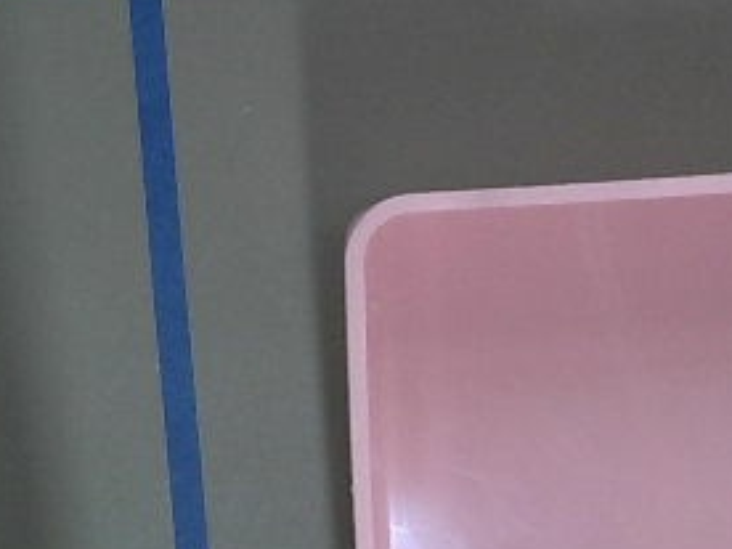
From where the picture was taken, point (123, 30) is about 0.357 m away.
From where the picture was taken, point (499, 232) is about 0.374 m away.
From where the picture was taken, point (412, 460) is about 0.380 m away.
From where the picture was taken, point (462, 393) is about 0.379 m away.
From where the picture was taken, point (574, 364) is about 0.382 m away.
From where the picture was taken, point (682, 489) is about 0.390 m away.
